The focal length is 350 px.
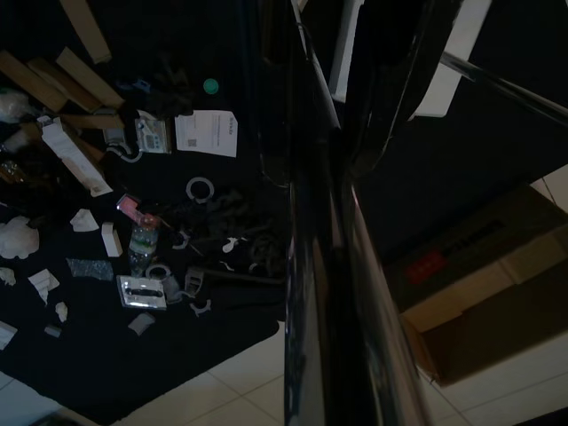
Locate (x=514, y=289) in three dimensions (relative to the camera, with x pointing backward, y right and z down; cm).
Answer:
(-93.9, 60.1, 20.2)

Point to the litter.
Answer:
(142, 248)

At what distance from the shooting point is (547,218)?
70.3 cm

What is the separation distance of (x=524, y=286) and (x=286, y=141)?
1063mm

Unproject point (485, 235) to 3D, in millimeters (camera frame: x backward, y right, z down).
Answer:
(-770, 431, 49)

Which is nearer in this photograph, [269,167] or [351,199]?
[351,199]

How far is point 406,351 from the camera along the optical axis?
6.4cm

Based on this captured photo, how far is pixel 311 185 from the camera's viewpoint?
0.078 metres

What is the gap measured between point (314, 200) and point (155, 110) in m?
0.699

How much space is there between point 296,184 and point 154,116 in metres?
0.709

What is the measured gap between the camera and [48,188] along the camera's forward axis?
749 millimetres

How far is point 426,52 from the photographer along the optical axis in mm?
63

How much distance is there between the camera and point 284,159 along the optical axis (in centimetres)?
9.2

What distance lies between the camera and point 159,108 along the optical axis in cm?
68.9

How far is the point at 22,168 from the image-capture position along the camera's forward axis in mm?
720
